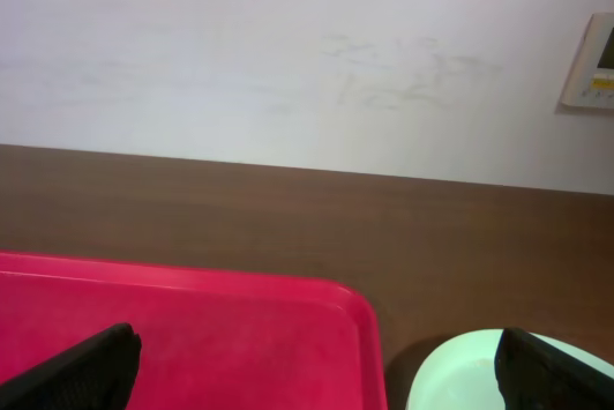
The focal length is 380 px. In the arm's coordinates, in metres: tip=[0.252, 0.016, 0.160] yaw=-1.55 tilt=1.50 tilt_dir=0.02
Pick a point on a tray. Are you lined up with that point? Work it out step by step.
Tray: pixel (261, 344)
Spot straight below the gripper: below the image
Gap right in the image ≈ -0.035 m
Gap up in the image ≈ 0.144 m
Image right, in the arm's axes = (cos(yaw), sin(yaw)) = (cos(-1.55), sin(-1.55)) = (0.021, -1.000)
Image up, in the arm's axes = (-sin(yaw), cos(yaw)) = (1.000, 0.021)
Move = gap right * image right + gap up * image up = -0.035 * (0.021, -1.000) + 0.144 * (1.000, 0.021) = (0.143, 0.038) m
Target = tip + move = (0.252, 0.016) + (0.143, 0.038) = (0.395, 0.054) m
Distance to move = sqrt(0.143^2 + 0.038^2) = 0.148 m
Lined up (within 0.02 m)? 0.148 >= 0.02, so no
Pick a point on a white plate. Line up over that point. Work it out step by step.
White plate: pixel (455, 385)
Spot straight below the gripper: below the image
Gap right in the image ≈ 0.110 m
Gap up in the image ≈ 0.110 m
Image right, in the arm's axes = (cos(yaw), sin(yaw)) = (cos(-1.55), sin(-1.55)) = (0.021, -1.000)
Image up, in the arm's axes = (-sin(yaw), cos(yaw)) = (1.000, 0.021)
Move = gap right * image right + gap up * image up = 0.110 * (0.021, -1.000) + 0.110 * (1.000, 0.021) = (0.112, -0.108) m
Target = tip + move = (0.252, 0.016) + (0.112, -0.108) = (0.364, -0.092) m
Distance to move = sqrt(0.112^2 + (-0.108)^2) = 0.156 m
Lined up before the move (within 0.02 m)? 0.156 >= 0.02, so no
